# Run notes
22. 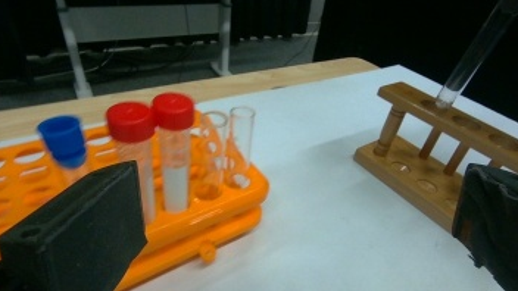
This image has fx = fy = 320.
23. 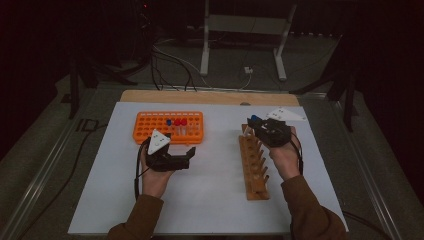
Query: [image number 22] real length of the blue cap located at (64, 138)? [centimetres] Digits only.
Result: 2.3
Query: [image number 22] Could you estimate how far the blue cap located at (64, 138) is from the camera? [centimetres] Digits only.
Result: 13.0
